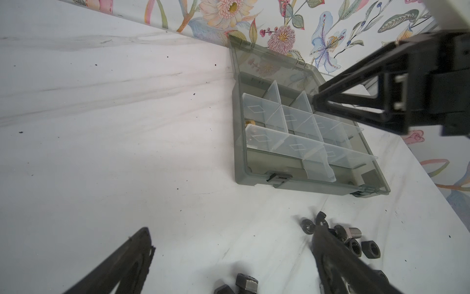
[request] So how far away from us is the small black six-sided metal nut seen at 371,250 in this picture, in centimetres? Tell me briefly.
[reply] Depth: 26.1 cm.
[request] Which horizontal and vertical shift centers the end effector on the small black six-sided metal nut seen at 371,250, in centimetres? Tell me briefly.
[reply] Just 22.0 cm right and 17.2 cm down.
